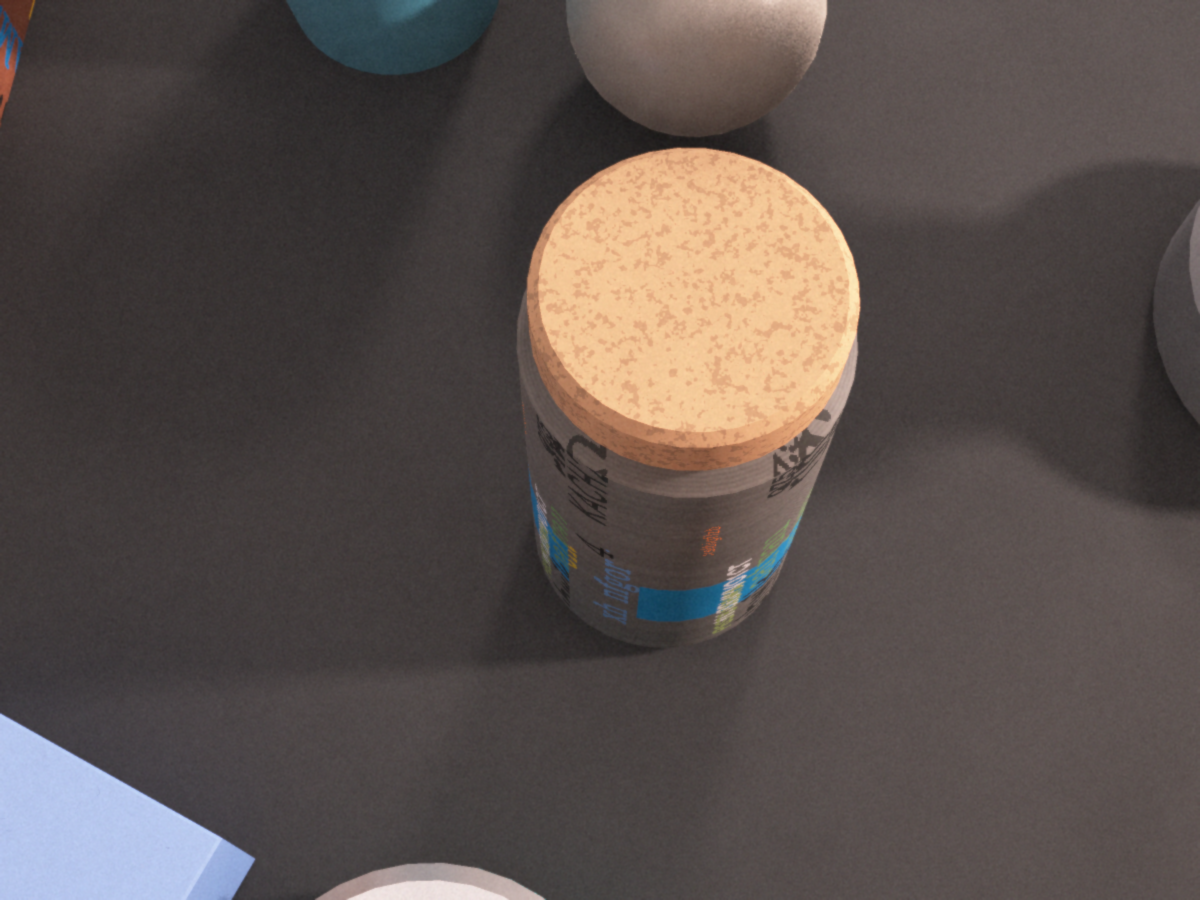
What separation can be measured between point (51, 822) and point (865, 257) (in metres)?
0.242

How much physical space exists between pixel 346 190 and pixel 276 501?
8.9cm

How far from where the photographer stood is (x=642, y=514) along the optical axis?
0.965 feet

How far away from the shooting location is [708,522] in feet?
0.972

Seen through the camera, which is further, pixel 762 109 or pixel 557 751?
pixel 762 109

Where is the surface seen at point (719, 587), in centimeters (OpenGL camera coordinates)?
(2.5, -2.9, -34.1)

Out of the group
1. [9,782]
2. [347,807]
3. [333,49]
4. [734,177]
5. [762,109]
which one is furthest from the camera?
[333,49]

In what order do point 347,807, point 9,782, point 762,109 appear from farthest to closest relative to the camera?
point 762,109 > point 347,807 > point 9,782

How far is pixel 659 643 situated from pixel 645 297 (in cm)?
12.8

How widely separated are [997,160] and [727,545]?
179 millimetres

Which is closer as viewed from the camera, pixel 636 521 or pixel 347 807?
pixel 636 521

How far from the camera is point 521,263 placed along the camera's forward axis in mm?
426

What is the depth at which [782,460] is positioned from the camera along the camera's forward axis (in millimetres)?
283

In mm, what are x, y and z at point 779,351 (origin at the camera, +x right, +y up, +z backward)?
(30, 16, -270)

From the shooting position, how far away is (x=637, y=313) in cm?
27.3

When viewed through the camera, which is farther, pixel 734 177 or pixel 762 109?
pixel 762 109

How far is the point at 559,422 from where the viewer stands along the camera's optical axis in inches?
11.22

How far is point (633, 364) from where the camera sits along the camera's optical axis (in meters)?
0.269

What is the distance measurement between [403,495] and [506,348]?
0.047m

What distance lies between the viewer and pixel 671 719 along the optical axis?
1.258 ft

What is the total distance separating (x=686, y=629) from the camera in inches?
14.53

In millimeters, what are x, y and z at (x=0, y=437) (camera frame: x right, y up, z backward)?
(-151, 3, -408)

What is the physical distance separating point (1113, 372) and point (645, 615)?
0.147 m
